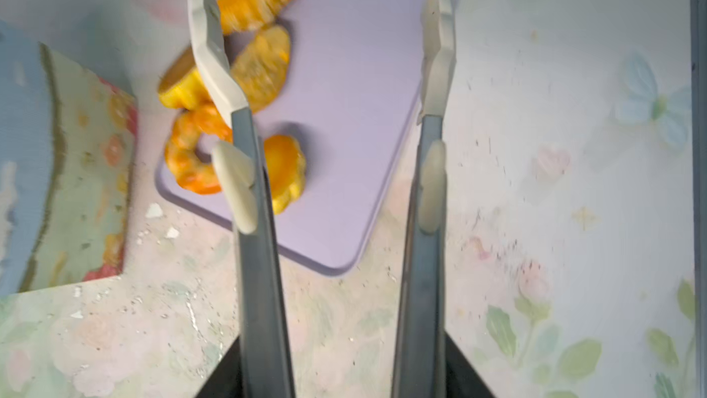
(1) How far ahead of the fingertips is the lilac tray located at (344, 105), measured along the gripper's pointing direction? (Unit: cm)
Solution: 34.1 cm
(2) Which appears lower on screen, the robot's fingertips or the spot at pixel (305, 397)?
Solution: the spot at pixel (305, 397)
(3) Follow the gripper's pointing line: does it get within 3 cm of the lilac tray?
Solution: no
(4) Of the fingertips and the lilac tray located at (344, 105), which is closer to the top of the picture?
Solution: the lilac tray located at (344, 105)
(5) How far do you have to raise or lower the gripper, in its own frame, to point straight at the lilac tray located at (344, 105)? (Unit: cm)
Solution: 5.5 cm down
